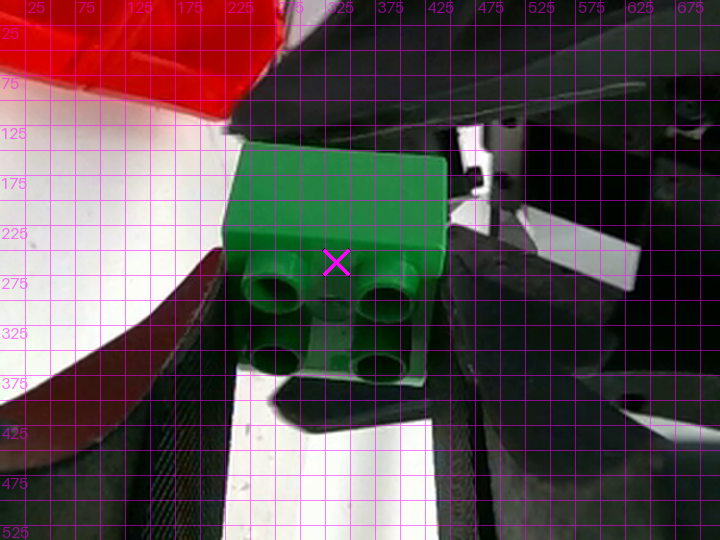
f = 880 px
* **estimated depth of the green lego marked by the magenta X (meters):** 0.122
